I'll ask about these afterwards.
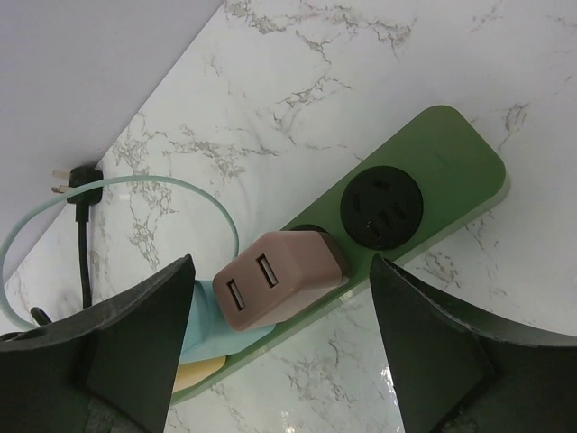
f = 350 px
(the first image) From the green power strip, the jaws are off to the left as seen in the photo.
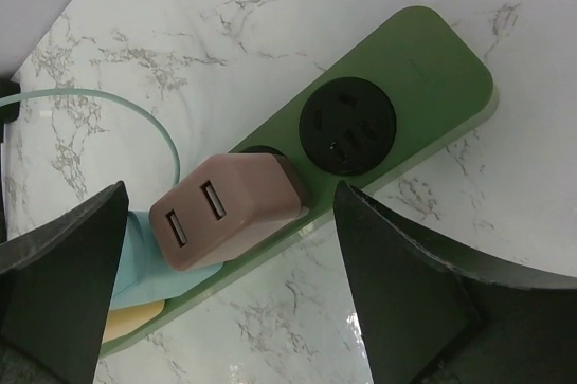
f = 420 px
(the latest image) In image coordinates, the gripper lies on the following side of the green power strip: left.
